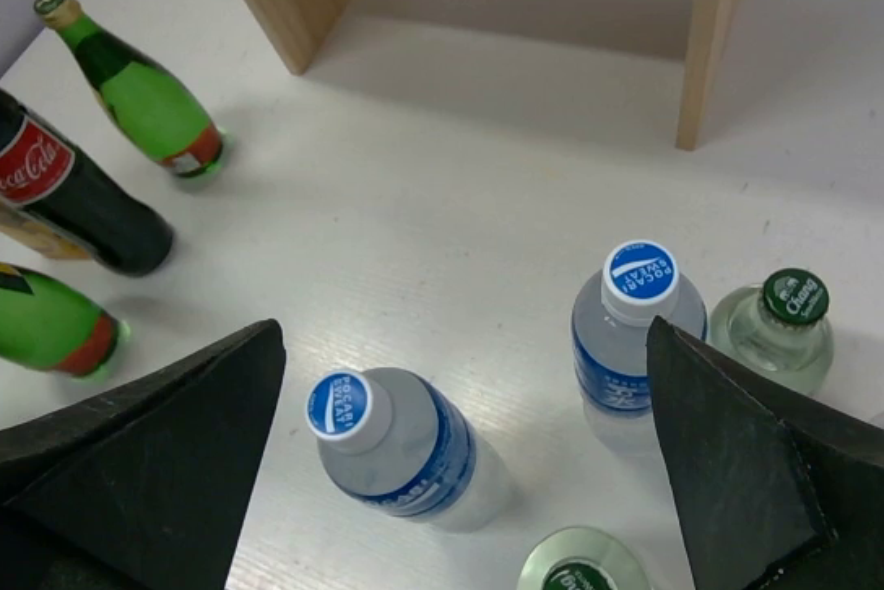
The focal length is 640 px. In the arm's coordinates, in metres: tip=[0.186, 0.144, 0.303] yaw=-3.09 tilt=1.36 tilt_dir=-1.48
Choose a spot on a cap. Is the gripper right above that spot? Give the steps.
Cap: pixel (639, 273)
Where the gripper would land: (573, 499)
Error right in the image ≈ 0.047 m
Error up in the image ≈ 0.059 m
Image right, in the arm's axes = (cos(yaw), sin(yaw)) = (cos(-3.09), sin(-3.09)) = (-0.999, -0.052)
Image up, in the arm's axes = (-sin(yaw), cos(yaw)) = (0.052, -0.999)
Move = error right × image right + error up × image up = 0.047 × (-0.999, -0.052) + 0.059 × (0.052, -0.999) = (-0.044, -0.061) m
Goal = tip + move = (0.186, 0.144) + (-0.044, -0.061) = (0.142, 0.083) m
Length of the move = √((-0.044)² + (-0.061)²) = 0.075 m
Lined up (within 0.02 m)? 0.075 ≥ 0.02, so no
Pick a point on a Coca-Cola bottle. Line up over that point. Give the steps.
Coca-Cola bottle: pixel (7, 148)
Where the gripper would land: (573, 499)
Error right in the image ≈ -0.346 m
Error up in the image ≈ 0.203 m
Image right, in the arm's axes = (cos(yaw), sin(yaw)) = (cos(-3.09), sin(-3.09)) = (-0.999, -0.052)
Image up, in the arm's axes = (-sin(yaw), cos(yaw)) = (0.052, -0.999)
Move = error right × image right + error up × image up = -0.346 × (-0.999, -0.052) + 0.203 × (0.052, -0.999) = (0.356, -0.185) m
Goal = tip + move = (0.186, 0.144) + (0.356, -0.185) = (0.542, -0.041) m
Length of the move = √(0.356² + (-0.185)²) = 0.401 m
Lined up before the move (within 0.02 m)? 0.401 ≥ 0.02, so no
